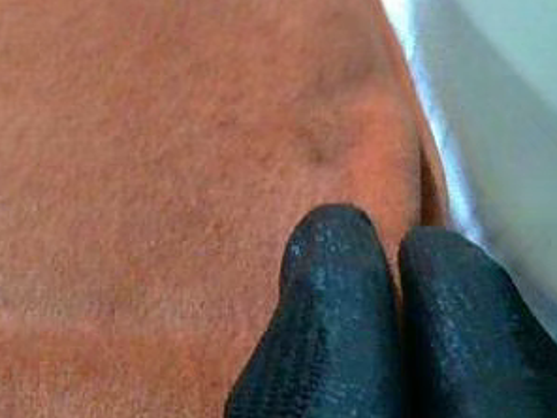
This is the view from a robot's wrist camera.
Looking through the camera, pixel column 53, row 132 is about 5 inches away.
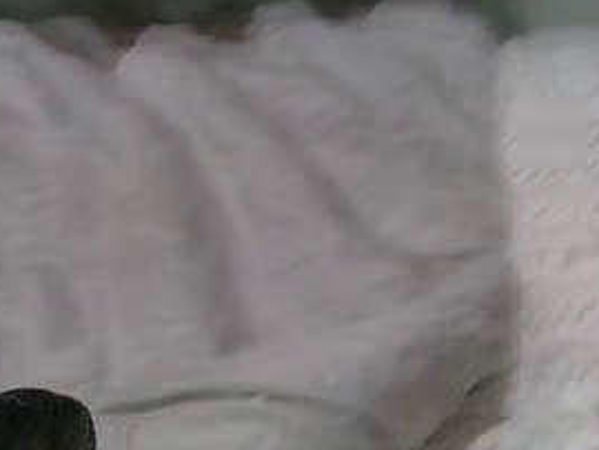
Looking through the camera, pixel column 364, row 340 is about 18 inches away.
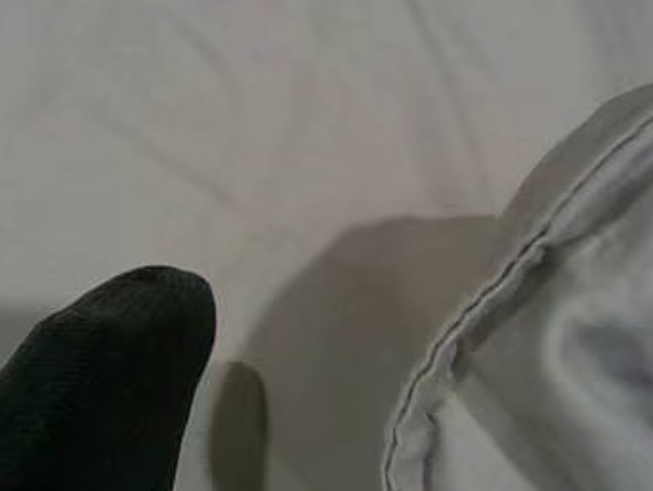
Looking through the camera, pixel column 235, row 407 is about 5 inches away.
